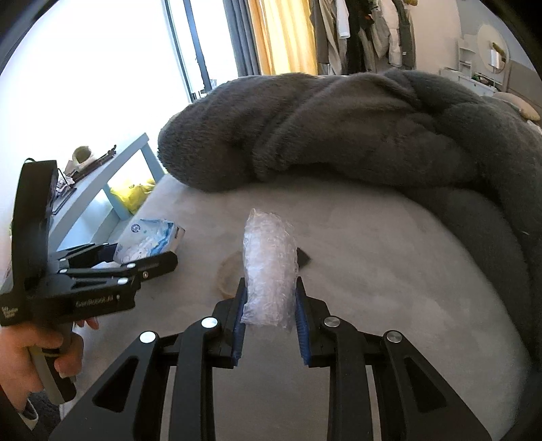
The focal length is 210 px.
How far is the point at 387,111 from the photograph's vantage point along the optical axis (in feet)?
0.62

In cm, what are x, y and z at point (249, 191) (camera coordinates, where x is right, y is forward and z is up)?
(-3.0, 28.3, 5.3)

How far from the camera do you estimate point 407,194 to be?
236 mm

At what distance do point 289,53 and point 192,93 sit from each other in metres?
1.19

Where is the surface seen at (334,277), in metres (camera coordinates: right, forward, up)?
(0.057, 0.179, -0.043)

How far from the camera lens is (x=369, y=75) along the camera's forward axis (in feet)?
0.61

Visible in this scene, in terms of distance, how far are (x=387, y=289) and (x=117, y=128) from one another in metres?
1.63

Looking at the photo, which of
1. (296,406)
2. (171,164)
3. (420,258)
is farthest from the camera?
(171,164)

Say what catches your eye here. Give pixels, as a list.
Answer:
- crumpled clear plastic wrap (269,265)

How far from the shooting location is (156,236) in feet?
0.61

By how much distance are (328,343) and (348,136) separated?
0.19 m

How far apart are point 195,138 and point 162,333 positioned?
0.21 m

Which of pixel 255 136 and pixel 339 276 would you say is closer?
pixel 339 276

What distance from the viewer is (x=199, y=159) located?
229 mm

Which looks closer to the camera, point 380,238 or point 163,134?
point 380,238

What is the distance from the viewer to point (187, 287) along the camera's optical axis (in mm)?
181

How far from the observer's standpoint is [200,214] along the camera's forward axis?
0.844 feet

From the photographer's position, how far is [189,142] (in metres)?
0.22
